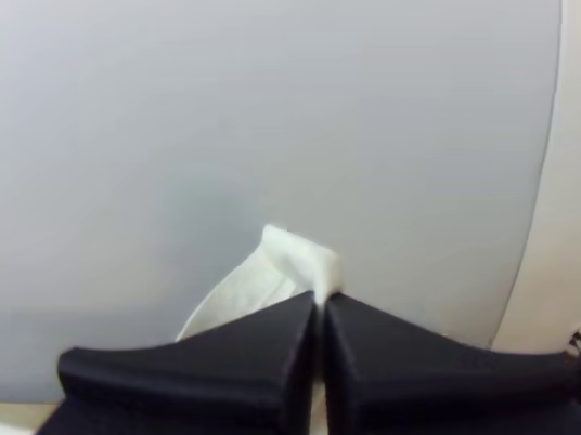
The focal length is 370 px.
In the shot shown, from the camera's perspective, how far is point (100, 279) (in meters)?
0.429

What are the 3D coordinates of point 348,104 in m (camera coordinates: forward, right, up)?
(0.420, 0.067, 0.133)

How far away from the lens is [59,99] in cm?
32.5

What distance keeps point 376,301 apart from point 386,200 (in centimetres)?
18.0

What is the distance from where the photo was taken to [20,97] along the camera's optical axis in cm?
30.9

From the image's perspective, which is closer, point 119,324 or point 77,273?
point 77,273

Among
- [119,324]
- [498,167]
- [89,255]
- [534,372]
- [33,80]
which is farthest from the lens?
[498,167]

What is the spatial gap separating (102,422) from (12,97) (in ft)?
1.371

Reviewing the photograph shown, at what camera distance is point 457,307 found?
66.4 cm

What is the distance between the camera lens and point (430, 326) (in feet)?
2.169

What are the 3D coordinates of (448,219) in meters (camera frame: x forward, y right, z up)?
(0.548, 0.246, -0.004)

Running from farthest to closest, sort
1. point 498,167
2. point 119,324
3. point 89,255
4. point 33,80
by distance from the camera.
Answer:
point 498,167, point 119,324, point 89,255, point 33,80

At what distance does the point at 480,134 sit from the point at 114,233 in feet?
1.704

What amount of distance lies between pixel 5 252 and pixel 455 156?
2.078 feet

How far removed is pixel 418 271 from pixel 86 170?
1.655 feet

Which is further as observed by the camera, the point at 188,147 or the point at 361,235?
the point at 361,235

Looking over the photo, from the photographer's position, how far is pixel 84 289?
42.8 centimetres

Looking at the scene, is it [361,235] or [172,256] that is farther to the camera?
[361,235]

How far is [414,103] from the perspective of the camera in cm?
44.2

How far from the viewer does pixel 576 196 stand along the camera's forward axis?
0.645 m

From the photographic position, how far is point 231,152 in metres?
0.409

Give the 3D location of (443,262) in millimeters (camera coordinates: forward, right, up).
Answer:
(589, 257, -78)

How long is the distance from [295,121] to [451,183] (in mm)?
263
